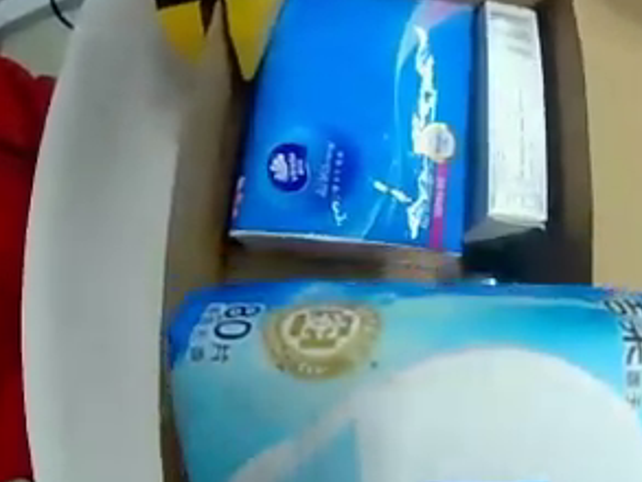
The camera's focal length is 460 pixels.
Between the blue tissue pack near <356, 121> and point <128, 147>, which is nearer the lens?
the blue tissue pack near <356, 121>
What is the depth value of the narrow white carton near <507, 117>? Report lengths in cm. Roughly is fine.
19 centimetres
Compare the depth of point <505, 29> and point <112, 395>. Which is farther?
point <112, 395>
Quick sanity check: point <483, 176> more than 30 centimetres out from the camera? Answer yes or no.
no
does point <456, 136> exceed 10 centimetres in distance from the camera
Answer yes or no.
yes
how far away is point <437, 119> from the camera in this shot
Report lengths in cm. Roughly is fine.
20 centimetres
